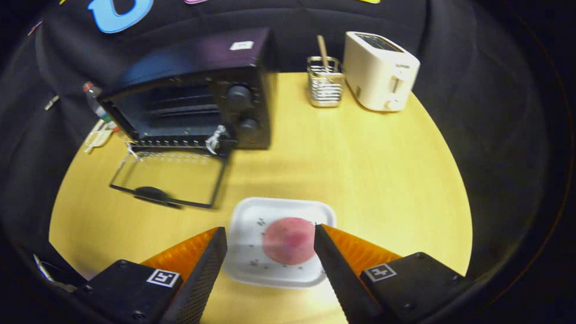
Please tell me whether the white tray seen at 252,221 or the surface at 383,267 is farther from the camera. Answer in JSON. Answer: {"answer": "white tray seen at 252,221"}
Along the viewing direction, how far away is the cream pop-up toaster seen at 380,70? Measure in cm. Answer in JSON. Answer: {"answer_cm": 31.5}
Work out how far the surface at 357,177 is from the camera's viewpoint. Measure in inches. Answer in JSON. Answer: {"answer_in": 13.1}
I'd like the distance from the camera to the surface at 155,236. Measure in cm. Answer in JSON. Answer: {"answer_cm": 25.7}
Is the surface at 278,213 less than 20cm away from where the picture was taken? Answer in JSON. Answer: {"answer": false}
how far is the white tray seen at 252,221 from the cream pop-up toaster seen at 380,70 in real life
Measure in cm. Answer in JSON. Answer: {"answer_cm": 41.1}
